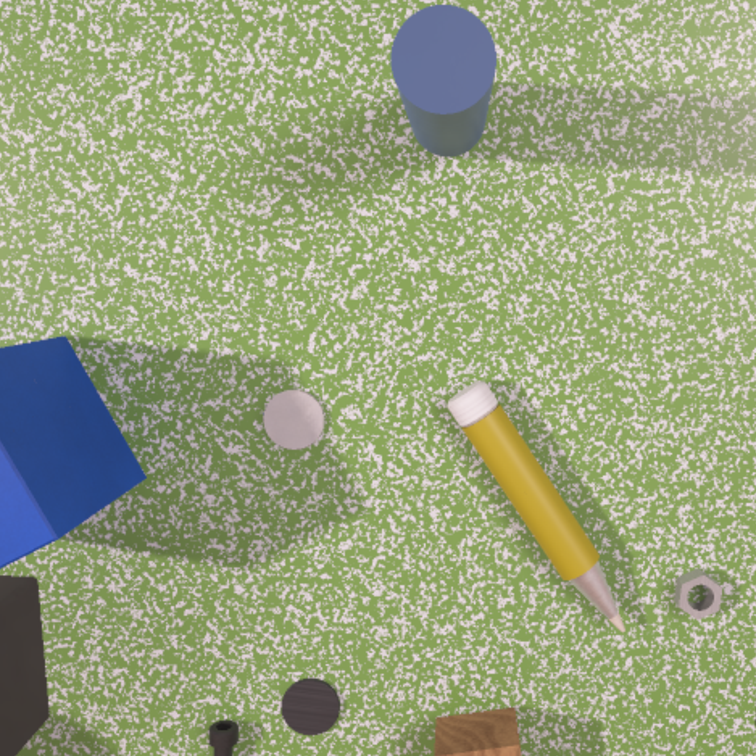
Input: What is the fingertip distance to the bolt? Tell me briefly.
Output: Approximately 0.203m.
Input: What's the left-right and up-down distance between where the gripper is pointing and the cylinder? Tell me briefly.
Output: I'd say 0.002m right and 0.082m up.
Input: Is the marker positioned less than 0.099m from the arm's fingertips? (Y/N)
Output: N
Input: Left or right of the gripper: the coin at pixel 310,706? Tell me briefly.
Output: Left, that's it.
Input: am i left of the coin at pixel 294,419
(Y/N)
Output: N
Input: What is the projected distance from the fingertips to the nut along the approach direction? Tell me briefly.
Output: Estimated 0.167m.
Input: Give the sideways, vertical and forward/back distances from the fingertips to the spot at pixel 732,281. Tell me briefly.
Output: 0.086m right, 0.032m up and 0.176m forward, relative to the hand.
Input: hmm, the spot at pixel 398,595... left of my hand or right? Tell me briefly.
Output: That's left.
